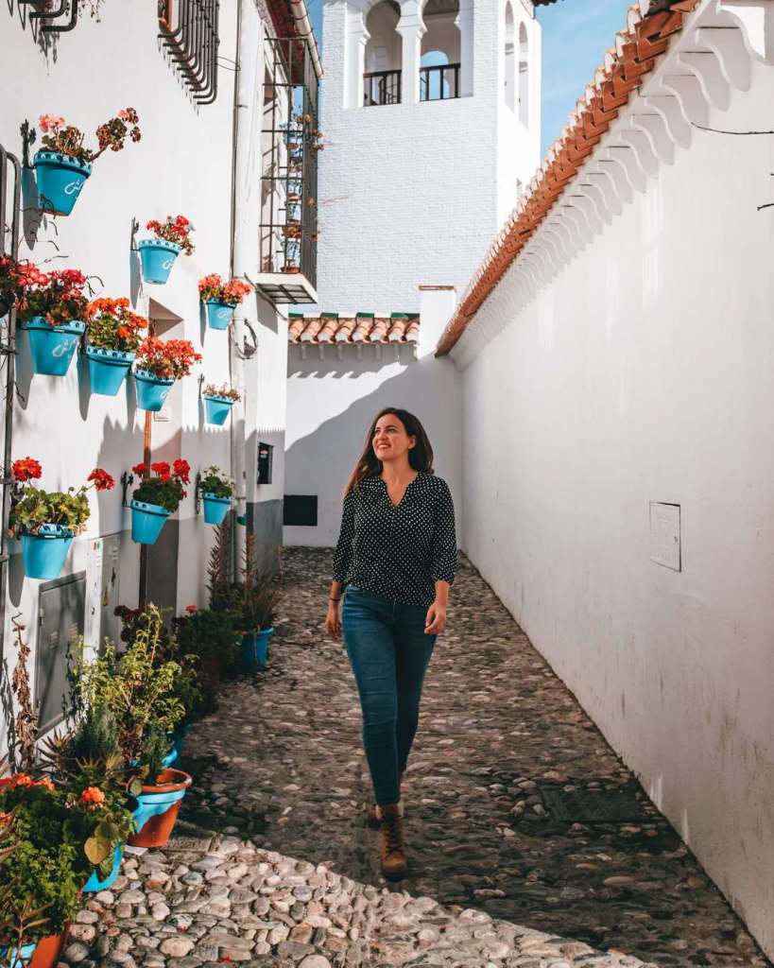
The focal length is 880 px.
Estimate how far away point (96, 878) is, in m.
3.396
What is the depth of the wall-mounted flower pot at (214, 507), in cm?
759.8
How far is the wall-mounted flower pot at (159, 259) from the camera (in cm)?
578.9
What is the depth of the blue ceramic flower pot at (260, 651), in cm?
738.7
